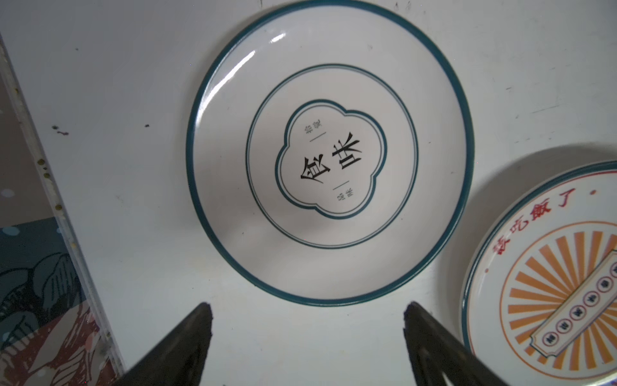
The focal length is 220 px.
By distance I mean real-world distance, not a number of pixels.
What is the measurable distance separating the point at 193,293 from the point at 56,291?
0.496 feet

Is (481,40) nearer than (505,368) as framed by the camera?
Yes

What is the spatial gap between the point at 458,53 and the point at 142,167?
23.1 cm

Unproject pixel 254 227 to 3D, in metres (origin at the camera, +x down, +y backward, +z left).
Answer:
(0.027, -0.159, 0.039)

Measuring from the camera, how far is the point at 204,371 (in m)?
0.178

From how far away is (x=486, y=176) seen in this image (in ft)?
0.489

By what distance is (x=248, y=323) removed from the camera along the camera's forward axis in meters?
0.172

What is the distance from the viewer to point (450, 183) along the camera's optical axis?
0.140 metres

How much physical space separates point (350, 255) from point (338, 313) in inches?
1.77

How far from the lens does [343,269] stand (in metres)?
0.160

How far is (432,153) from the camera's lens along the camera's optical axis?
0.144 meters

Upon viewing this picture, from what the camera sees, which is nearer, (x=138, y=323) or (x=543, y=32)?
(x=543, y=32)

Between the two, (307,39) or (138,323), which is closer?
(307,39)

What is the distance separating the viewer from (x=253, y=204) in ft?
0.516

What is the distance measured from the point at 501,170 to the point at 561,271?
0.079 metres

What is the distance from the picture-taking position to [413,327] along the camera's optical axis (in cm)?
8.7

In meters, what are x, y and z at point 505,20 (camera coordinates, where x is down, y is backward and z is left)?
(-0.099, -0.137, -0.126)

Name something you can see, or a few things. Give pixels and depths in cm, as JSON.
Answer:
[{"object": "thin-rimmed plate", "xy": [330, 154], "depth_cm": 15.0}, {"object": "countertop", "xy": [133, 100], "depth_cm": 15.5}]
